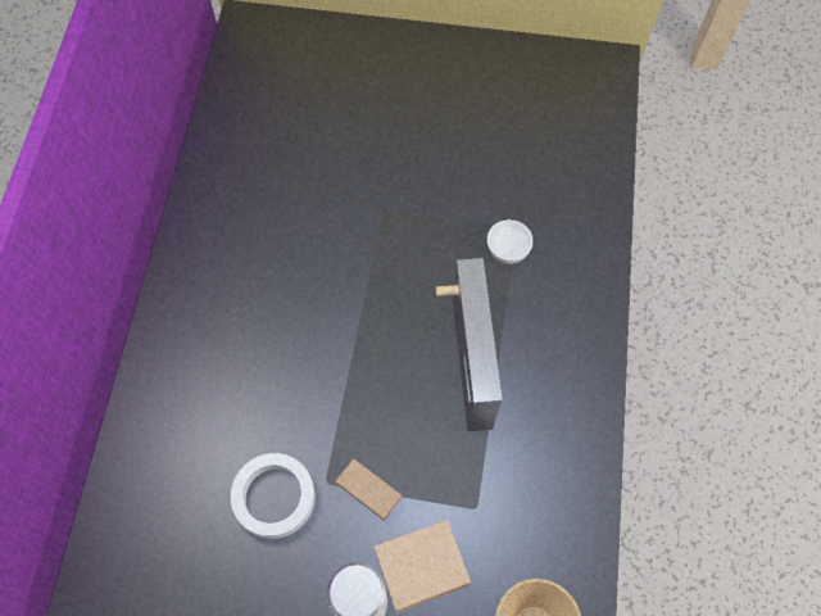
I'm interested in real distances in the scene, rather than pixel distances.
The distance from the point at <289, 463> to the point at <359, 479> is 9 cm.
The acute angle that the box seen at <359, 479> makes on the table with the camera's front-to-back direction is 53°.
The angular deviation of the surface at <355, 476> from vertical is 90°.
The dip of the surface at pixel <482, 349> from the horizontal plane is 0°.
